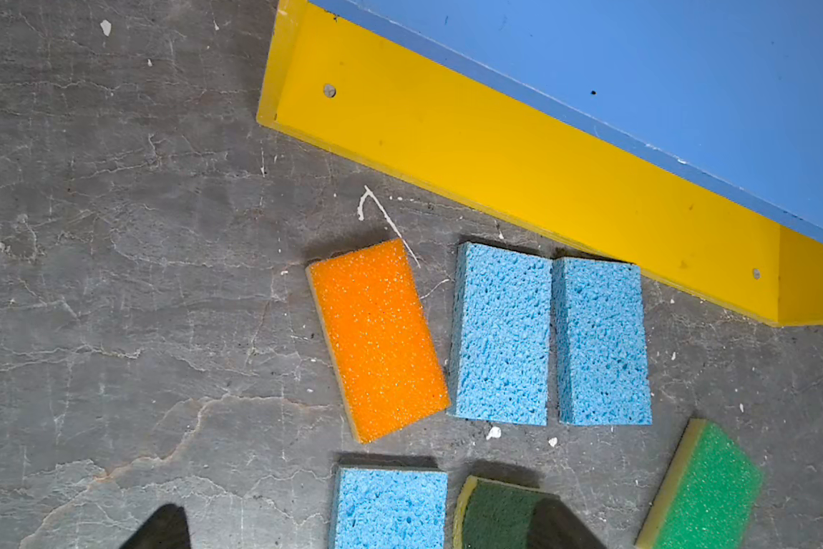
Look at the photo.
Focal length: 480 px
Operator: With sorted(objs, key=lambda o: o.x), would the green scourer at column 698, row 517 appear after or before a detection at the image's centre column?
Robot: after
Operator: Moving rightward in the image from the orange-topped sponge, is the gripper heading toward or away from the green scourer?
Robot: toward
Operator: If the photo were read like a map with north at the top, which of the orange-topped sponge or the green scourer would be further south?
Robot: the green scourer
